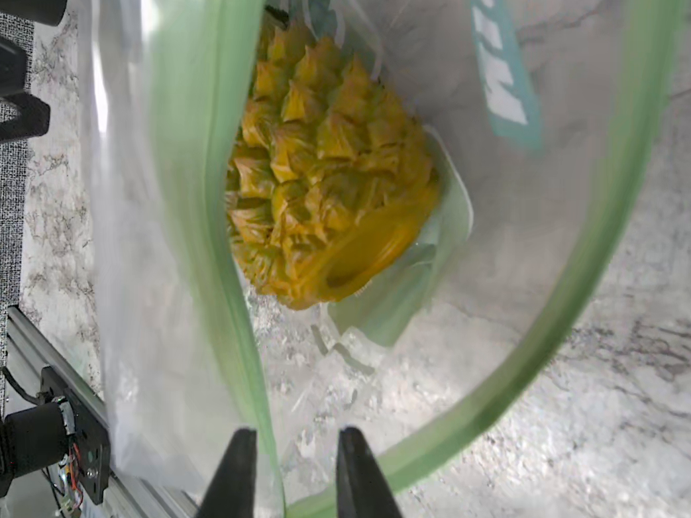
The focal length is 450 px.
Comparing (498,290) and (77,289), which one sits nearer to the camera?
(498,290)

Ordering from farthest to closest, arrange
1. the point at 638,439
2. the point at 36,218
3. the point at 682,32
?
1. the point at 36,218
2. the point at 638,439
3. the point at 682,32

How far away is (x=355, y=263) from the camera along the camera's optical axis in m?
0.185

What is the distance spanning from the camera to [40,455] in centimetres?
48.3

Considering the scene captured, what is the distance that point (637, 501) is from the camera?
183mm

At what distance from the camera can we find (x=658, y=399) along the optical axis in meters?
0.175

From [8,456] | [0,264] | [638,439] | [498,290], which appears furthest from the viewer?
[0,264]

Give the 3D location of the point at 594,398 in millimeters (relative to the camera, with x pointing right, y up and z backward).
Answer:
(93, -47, -187)

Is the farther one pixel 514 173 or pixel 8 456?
pixel 8 456

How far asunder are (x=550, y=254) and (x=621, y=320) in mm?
32

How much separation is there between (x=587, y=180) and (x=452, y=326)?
0.082 m

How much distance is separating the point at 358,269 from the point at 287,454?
16.0cm

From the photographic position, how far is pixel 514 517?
21.0 cm

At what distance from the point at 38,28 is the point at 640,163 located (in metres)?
0.757

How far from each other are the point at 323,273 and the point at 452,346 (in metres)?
0.081

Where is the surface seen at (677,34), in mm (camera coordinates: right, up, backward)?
(112, 72, -157)

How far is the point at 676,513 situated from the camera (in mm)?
176

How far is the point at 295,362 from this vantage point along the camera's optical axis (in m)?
0.287

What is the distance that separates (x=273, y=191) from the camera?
16.1cm

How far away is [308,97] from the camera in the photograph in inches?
6.34

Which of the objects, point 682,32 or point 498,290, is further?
point 498,290

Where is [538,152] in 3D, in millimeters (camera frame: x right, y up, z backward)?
(78, 43, -191)

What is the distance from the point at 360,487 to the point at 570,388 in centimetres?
13.8
